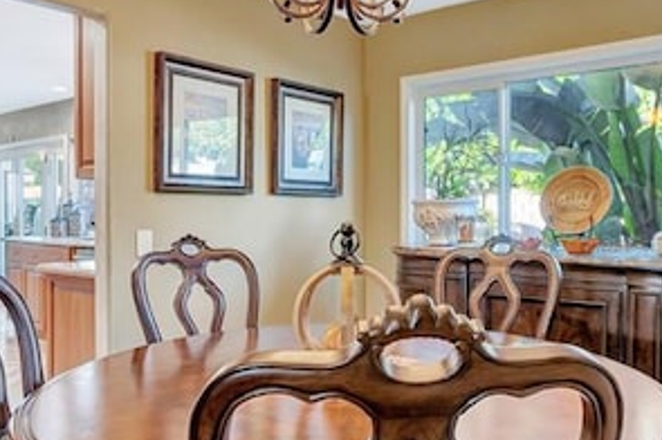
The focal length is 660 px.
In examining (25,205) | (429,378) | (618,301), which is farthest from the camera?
(25,205)

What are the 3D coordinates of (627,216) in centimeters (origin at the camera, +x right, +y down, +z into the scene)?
(149, -2, 322)

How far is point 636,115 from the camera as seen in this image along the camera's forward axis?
3195 mm

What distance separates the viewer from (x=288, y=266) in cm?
375

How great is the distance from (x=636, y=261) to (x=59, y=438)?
7.20ft

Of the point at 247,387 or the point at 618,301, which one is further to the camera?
the point at 618,301

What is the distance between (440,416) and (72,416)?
0.92 m

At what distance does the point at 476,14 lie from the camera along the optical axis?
146 inches

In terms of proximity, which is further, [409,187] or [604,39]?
[409,187]

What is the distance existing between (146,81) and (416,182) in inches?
66.8

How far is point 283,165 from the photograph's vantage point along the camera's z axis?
367cm

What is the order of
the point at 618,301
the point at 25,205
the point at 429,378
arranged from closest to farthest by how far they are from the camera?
the point at 429,378 < the point at 618,301 < the point at 25,205

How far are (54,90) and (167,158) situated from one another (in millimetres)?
4312

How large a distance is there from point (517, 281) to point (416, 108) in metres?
1.45

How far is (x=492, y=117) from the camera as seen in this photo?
3.74 m

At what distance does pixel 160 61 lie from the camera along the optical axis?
309cm

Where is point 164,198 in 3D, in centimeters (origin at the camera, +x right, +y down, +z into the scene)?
(-76, -10, 315)

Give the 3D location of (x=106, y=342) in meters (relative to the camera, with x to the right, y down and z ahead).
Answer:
(-0.96, 0.53, 2.97)

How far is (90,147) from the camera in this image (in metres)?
3.32

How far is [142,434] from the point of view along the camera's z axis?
1.29 metres

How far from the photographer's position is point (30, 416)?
142 centimetres

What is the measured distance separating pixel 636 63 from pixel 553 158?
2.09 ft

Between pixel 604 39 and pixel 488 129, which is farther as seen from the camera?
pixel 488 129
